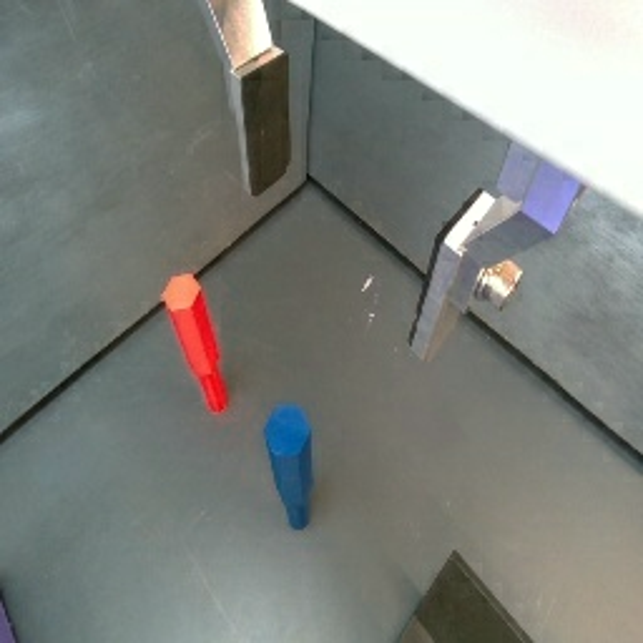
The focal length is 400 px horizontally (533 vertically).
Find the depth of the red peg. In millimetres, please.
231 mm.
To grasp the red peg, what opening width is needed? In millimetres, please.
20 mm.
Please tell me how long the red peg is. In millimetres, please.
96 mm.
